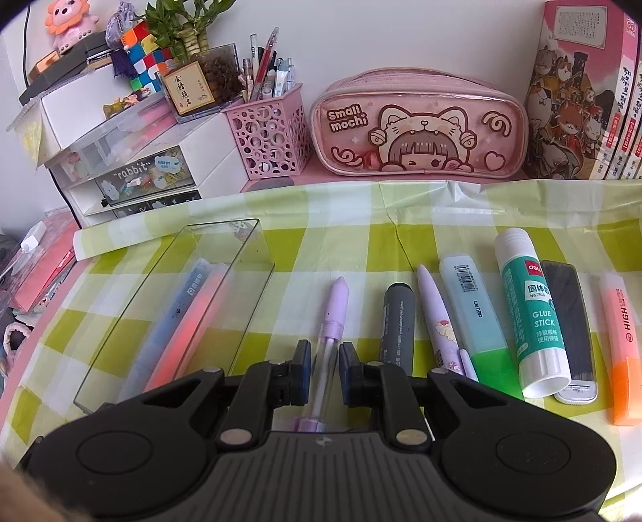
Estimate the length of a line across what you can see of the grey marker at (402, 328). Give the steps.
True span ≈ 1.8 cm
Edges: (382, 327), (415, 329)
Span in the image = √((415 − 382)² + (329 − 327)²) = 33 px
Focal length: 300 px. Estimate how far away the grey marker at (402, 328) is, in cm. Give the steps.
Distance = focal length × true span / span in the image = 300 × 1.8 / 33 = 16.4 cm
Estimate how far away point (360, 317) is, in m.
0.19
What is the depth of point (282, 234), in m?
0.26
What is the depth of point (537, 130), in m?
0.24
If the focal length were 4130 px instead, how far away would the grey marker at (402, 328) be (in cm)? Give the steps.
Distance = focal length × true span / span in the image = 4130 × 1.8 / 33 = 225.3 cm
